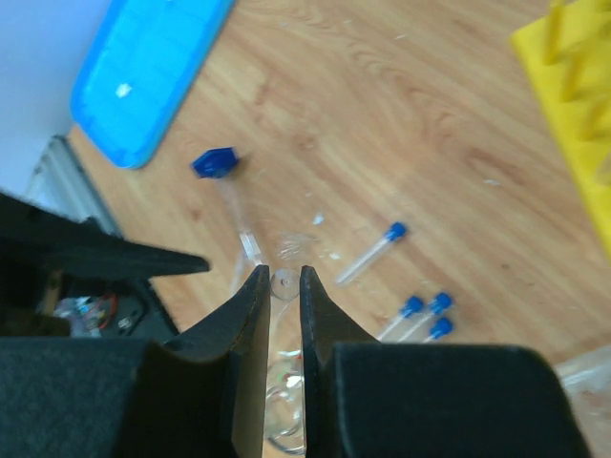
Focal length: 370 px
the spot at pixel (136, 355) observed depth (mm) = 34
the spot at pixel (355, 305) z-depth (mm) = 348
camera range to the spot at pixel (309, 15) (mm) = 409
closer: the spot at pixel (314, 261) or the spot at pixel (77, 38) = spot at pixel (314, 261)
the spot at pixel (136, 355) / the spot at pixel (355, 305) distance (mm) = 326
the spot at pixel (82, 40) z-depth (mm) = 601
depth at the spot at pixel (204, 254) (mm) = 453
est. distance the spot at pixel (77, 38) to the spot at pixel (314, 261) (mm) = 553
